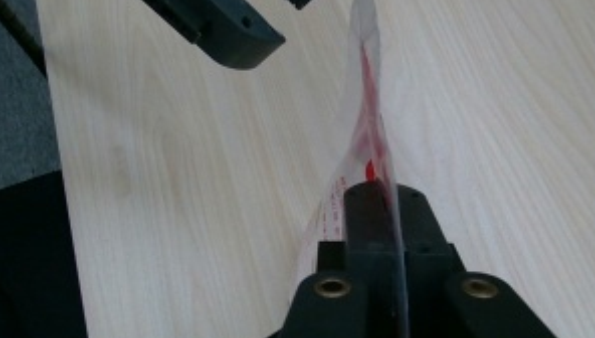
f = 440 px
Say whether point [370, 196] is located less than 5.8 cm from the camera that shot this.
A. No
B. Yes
A.
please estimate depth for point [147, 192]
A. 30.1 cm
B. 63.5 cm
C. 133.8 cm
A.
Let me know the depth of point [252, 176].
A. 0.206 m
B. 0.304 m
B.
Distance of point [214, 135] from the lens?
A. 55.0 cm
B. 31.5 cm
B.
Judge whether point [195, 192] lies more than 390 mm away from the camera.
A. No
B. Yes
A.
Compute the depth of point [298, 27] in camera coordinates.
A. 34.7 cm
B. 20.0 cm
A.
